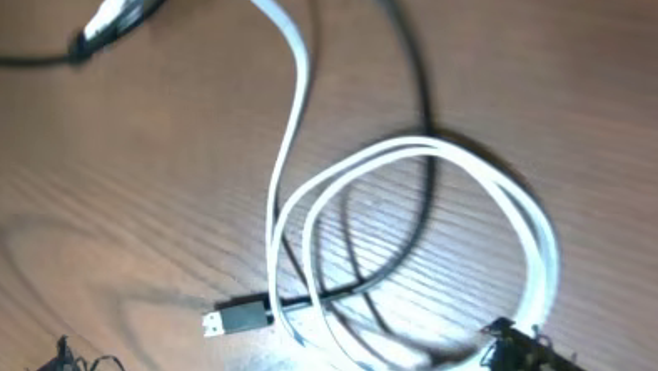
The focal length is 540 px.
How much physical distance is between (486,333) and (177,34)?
211mm

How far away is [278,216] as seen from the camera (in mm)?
272

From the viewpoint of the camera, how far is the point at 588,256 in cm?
22.1

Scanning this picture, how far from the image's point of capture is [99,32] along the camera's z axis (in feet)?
1.00

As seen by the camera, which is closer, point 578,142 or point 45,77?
point 578,142

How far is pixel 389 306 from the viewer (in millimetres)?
255

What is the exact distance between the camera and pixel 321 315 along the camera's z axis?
0.871 feet

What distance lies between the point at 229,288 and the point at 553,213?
0.532 feet

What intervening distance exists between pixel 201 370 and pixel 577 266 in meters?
0.20

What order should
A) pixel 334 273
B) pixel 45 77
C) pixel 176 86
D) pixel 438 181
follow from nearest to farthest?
pixel 438 181 → pixel 334 273 → pixel 176 86 → pixel 45 77

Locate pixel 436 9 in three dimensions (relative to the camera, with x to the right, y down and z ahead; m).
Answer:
(0.044, -0.073, 0.232)

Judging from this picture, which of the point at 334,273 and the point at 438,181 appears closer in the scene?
the point at 438,181

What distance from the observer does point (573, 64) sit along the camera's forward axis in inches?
8.49

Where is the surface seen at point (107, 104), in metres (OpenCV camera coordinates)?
(-0.131, -0.048, 0.308)

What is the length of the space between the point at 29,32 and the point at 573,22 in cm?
30.6

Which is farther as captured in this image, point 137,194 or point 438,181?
point 137,194

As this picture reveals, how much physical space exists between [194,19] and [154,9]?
2.7 cm

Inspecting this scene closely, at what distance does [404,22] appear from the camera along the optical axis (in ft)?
0.78

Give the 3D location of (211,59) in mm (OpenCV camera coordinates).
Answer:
(-61, -65, 277)

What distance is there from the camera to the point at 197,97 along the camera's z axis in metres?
0.28

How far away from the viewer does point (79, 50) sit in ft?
1.02

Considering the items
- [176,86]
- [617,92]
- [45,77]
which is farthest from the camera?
[45,77]

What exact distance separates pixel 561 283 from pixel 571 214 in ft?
0.09
